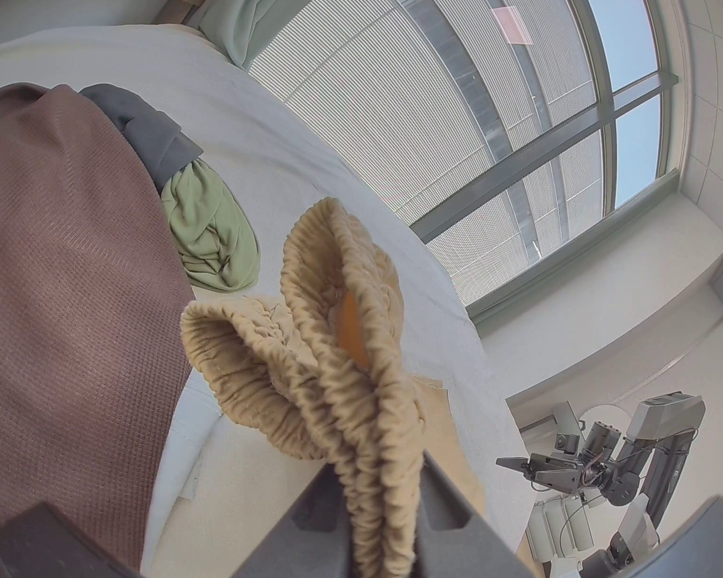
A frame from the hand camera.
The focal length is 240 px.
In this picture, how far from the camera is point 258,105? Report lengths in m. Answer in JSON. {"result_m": 0.565}
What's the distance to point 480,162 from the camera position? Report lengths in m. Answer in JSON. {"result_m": 1.310}
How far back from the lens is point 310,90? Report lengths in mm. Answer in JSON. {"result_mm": 889}
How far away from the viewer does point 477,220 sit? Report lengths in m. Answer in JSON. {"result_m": 1.522}
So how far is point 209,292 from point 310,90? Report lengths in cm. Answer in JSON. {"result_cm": 110.8}
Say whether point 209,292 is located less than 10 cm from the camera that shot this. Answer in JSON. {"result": false}
